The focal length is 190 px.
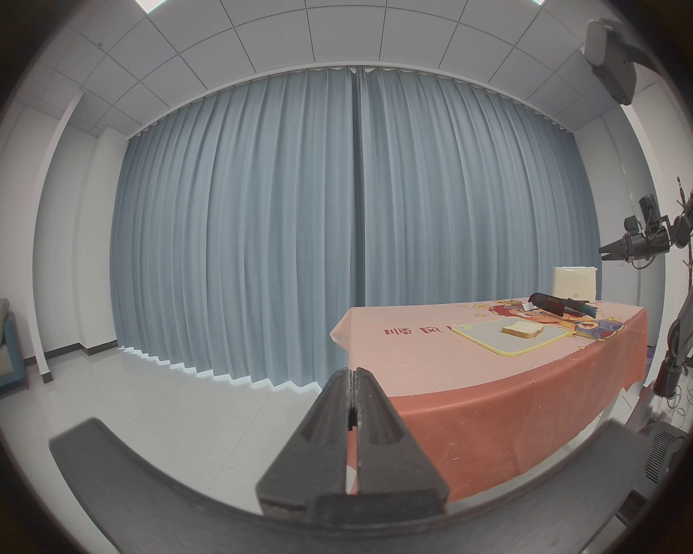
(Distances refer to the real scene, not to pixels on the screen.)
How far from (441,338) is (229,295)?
143.8cm

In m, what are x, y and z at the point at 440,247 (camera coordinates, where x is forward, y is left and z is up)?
(1.257, -0.673, 0.203)

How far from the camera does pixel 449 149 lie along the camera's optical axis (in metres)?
1.20

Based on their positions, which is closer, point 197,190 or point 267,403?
point 267,403

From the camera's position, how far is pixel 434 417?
164mm

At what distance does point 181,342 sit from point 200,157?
5.529 ft

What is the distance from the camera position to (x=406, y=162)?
123.4cm

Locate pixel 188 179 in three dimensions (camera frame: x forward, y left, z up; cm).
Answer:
(123.3, 139.3, 86.0)

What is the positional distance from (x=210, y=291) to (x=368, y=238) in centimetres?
127.7

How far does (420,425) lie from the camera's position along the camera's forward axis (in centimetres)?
16.3

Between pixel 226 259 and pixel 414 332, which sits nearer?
pixel 414 332

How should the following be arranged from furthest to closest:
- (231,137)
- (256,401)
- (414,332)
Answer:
(231,137) → (256,401) → (414,332)

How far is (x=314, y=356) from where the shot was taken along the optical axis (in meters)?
1.34

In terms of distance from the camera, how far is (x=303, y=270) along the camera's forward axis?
4.190 feet

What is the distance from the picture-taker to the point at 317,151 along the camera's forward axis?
1.21m

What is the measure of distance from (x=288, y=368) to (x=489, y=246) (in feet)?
6.04

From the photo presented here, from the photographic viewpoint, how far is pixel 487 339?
1.077 ft

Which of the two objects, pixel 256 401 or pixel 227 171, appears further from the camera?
pixel 227 171

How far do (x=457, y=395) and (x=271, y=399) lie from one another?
1.42m

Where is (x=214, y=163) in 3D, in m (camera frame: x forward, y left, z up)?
(1.240, 1.119, 0.959)

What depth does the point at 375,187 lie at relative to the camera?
1.21m

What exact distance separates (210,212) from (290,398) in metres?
1.57

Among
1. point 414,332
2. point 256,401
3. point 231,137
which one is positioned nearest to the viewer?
point 414,332
